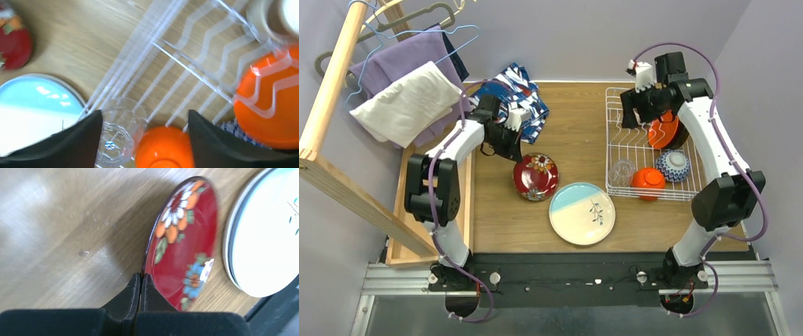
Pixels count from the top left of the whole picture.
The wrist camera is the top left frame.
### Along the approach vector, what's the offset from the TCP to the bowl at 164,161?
30 mm in the pointing direction.

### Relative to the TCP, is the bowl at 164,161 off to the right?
Yes.

